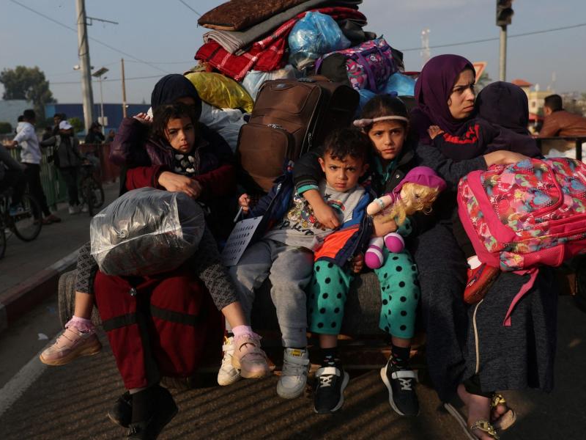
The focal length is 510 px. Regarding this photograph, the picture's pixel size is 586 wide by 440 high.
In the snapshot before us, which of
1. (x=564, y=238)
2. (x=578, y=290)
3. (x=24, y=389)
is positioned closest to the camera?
(x=564, y=238)

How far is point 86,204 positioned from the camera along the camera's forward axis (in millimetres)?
11051

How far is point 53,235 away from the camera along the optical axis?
848 centimetres

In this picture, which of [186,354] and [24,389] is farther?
[24,389]

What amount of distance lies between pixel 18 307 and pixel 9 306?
186 millimetres

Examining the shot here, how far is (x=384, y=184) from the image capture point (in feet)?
9.29

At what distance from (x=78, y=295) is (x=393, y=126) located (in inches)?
69.0

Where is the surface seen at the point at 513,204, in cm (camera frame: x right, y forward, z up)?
(89, 201, 6)

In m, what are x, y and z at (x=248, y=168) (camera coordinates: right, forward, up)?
(-0.28, 3.20, 0.33)

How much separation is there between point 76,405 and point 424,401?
7.35 ft

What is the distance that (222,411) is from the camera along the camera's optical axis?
10.4ft

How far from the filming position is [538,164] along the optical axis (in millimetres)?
2097

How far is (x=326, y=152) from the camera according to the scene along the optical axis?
8.78 ft

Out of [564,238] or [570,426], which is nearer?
[564,238]

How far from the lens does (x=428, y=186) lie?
2415 mm

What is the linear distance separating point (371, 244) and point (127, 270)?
1112 mm

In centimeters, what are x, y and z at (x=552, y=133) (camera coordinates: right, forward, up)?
(319, 611, 107)

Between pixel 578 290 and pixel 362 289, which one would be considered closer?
pixel 362 289

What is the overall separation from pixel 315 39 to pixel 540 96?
278 feet

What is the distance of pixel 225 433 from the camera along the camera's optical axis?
115 inches

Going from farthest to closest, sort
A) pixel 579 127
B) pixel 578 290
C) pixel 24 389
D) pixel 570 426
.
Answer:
1. pixel 579 127
2. pixel 578 290
3. pixel 24 389
4. pixel 570 426

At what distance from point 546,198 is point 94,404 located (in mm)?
2949

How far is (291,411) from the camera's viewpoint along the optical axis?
10.3 ft
